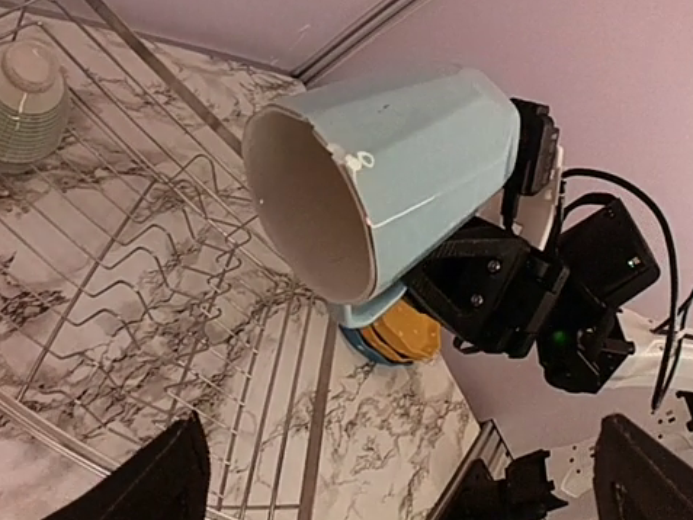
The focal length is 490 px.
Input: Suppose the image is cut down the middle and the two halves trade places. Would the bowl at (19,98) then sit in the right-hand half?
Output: yes
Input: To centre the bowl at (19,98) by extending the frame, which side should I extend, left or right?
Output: left
